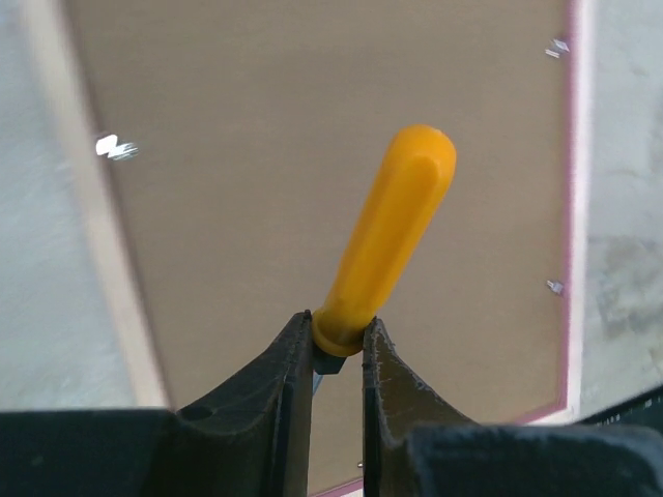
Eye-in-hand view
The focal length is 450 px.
**How far does the spot at pixel (452, 81) lie from the point of view of this shot? In cm, please. Roughly is fine. Leave out the unit.**
29

**Who is nearer to the camera, the spot at pixel (303, 389) or the spot at pixel (461, 109)?**
spot at pixel (303, 389)

**Tell me the distance from the viewpoint to the spot at pixel (164, 296). In cm, please. Roughly is fine. Leave out the unit.**
27

**quick q: the spot at pixel (215, 322) under 20 centimeters from the cam? True or false?**
false

